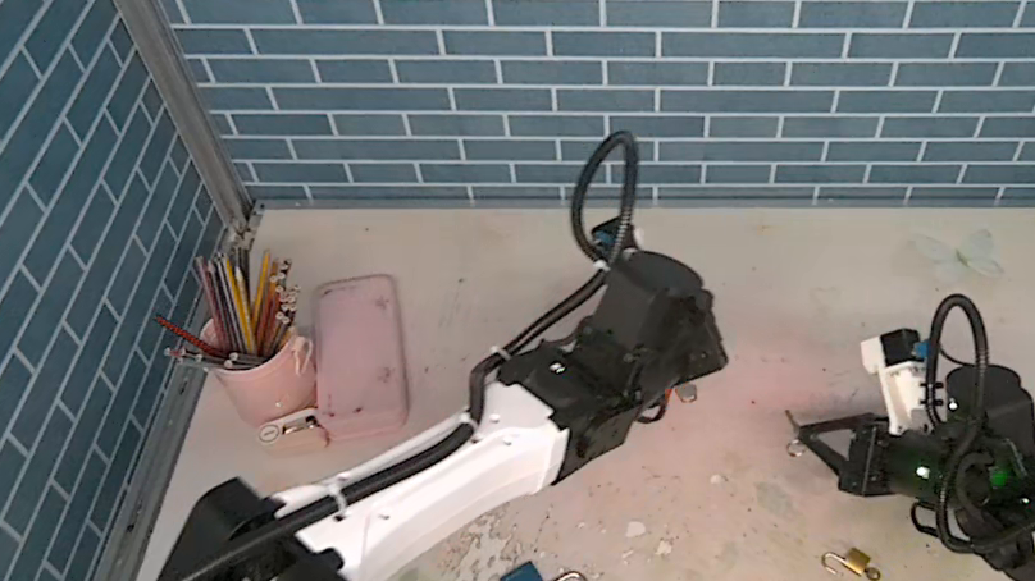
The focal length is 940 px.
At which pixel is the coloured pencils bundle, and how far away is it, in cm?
(247, 311), 97.1 cm
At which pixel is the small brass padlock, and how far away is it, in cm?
(853, 559), 92.6 cm
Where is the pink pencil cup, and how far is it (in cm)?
(281, 385), 98.5 cm
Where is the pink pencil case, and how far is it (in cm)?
(356, 318), 110.0 cm
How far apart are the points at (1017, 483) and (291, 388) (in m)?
0.706
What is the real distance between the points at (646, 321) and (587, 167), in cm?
14.9
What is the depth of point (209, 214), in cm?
122.7
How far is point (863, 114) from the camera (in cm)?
115.8
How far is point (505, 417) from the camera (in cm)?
58.1
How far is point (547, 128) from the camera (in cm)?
117.3
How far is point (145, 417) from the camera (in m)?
1.067
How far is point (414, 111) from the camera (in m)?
1.160
